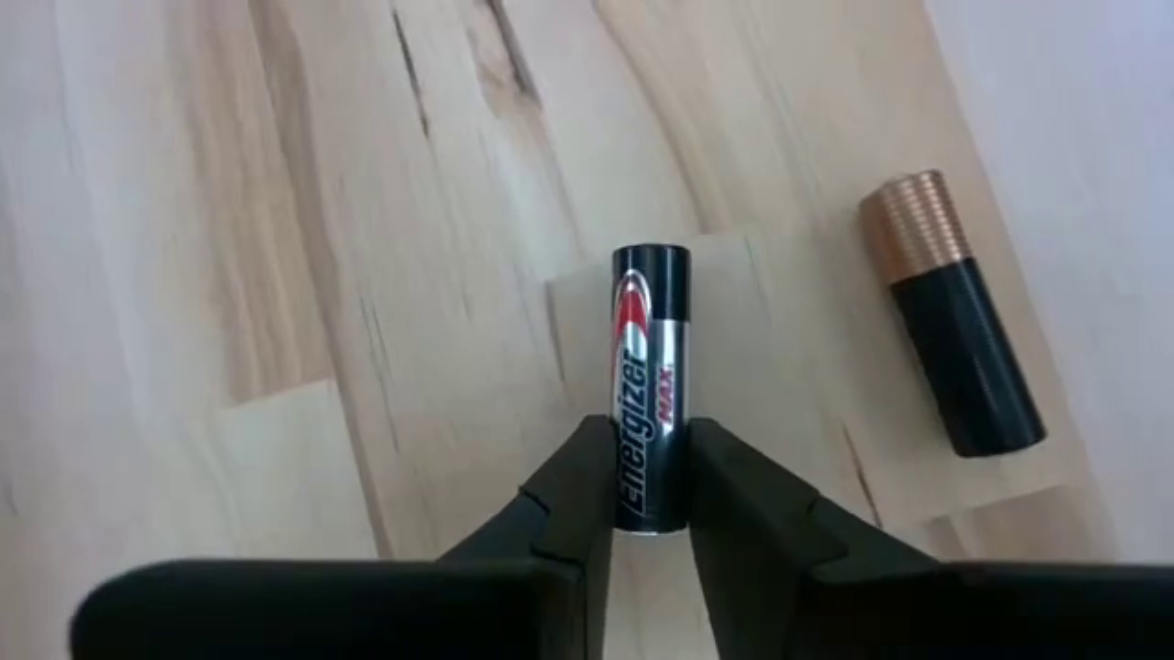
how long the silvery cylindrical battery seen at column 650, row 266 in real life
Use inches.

Approximately 1.8 in.

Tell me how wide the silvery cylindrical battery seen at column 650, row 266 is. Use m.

Approximately 0.012 m.

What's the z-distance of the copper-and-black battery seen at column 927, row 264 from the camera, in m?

Approximately 0.099 m.

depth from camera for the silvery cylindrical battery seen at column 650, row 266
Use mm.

Approximately 99 mm.

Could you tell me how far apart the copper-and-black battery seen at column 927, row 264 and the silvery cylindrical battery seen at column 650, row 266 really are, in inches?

Approximately 1.8 in.

